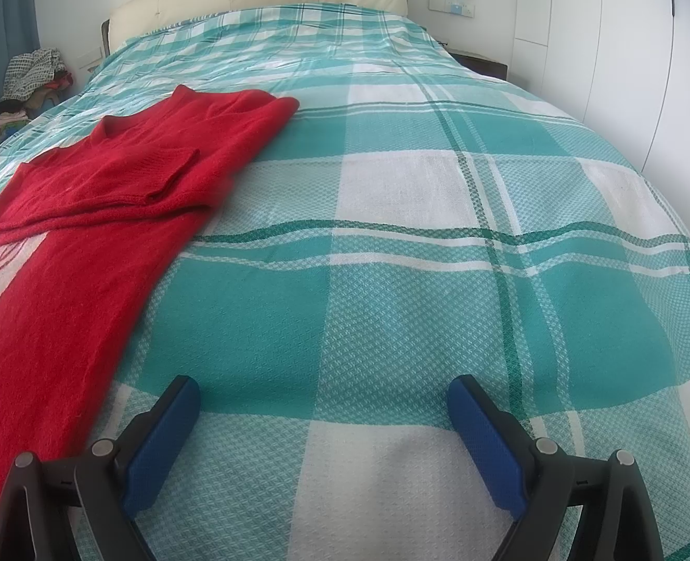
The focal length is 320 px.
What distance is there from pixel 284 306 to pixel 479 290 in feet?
0.27

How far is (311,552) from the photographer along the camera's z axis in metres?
0.07

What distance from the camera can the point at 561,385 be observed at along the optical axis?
96 mm

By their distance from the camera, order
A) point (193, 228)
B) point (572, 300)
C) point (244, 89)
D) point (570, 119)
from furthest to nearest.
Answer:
point (244, 89) → point (570, 119) → point (193, 228) → point (572, 300)

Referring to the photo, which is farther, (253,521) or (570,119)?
(570,119)

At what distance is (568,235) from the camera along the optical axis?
0.475 feet

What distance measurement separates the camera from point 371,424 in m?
0.10

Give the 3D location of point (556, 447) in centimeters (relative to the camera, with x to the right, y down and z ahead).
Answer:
(5.8, 4.3, 6.3)

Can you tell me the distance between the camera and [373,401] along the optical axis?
0.336ft

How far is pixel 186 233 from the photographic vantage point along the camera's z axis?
0.16 m

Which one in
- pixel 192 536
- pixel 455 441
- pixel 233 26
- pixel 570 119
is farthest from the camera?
pixel 233 26

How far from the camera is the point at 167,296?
0.12 meters

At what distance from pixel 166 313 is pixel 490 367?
130mm

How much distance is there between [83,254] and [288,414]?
14.7 cm

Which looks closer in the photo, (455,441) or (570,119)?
(455,441)

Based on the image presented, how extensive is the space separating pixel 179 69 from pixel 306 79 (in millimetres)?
819

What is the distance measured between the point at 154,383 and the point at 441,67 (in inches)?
23.45

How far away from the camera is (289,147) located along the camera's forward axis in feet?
0.73

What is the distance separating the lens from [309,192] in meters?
0.18

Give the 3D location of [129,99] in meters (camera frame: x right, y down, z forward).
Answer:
(-0.470, -0.415, 0.510)

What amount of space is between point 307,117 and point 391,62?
1.235ft

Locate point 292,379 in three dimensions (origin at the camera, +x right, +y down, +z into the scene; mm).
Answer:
(-18, 35, 107)

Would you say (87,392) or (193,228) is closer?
(87,392)
